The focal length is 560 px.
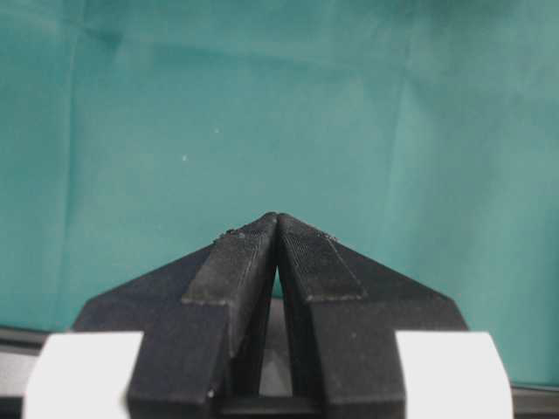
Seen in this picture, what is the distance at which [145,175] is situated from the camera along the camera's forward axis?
364mm

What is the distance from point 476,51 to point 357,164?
106 millimetres

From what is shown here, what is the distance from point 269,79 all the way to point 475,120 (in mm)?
139

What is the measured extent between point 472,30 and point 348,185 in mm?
127

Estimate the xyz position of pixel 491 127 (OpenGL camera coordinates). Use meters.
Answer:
(0.148, 0.052, -0.369)

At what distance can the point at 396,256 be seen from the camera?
1.247ft

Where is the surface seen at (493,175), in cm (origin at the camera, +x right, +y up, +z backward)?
(15.1, 2.0, -37.4)

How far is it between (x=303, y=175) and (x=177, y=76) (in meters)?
0.104

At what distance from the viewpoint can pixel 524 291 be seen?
1.275ft

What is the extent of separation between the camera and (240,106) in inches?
14.15

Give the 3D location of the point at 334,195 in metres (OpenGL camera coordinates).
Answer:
(0.044, 0.007, -0.372)

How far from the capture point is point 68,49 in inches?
13.74

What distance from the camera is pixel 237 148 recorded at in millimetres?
364

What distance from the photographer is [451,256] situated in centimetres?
38.2

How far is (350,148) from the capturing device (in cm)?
36.7

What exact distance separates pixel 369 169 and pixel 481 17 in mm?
121

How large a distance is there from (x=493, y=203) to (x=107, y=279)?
0.872 ft

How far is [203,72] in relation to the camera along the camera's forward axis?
355 mm
